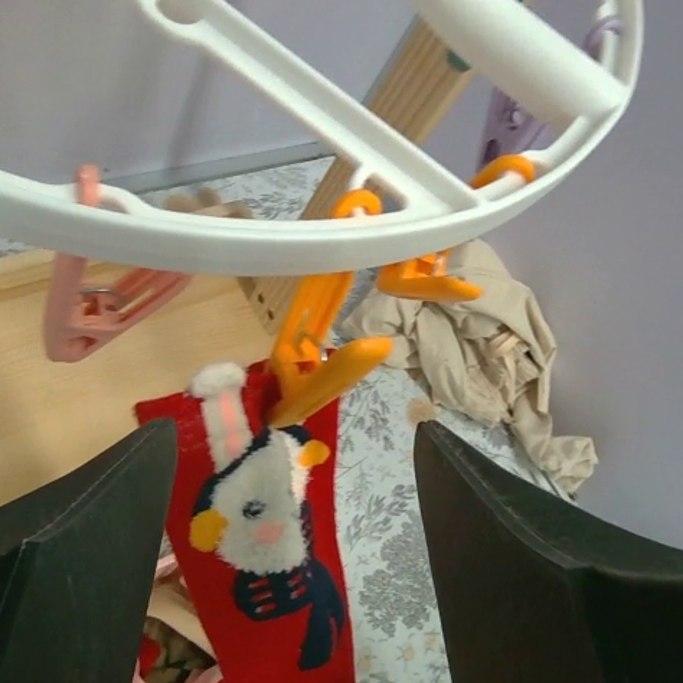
1. If a horizontal line sweeps up the photo from its bottom edge, which would it touch first, the orange clip at x=309, y=389 or the red sock at x=274, y=618?
the red sock
2. Which of the orange clip at x=309, y=389 or the red sock at x=274, y=618 sits with a smaller gap to the image's lower border?
the red sock
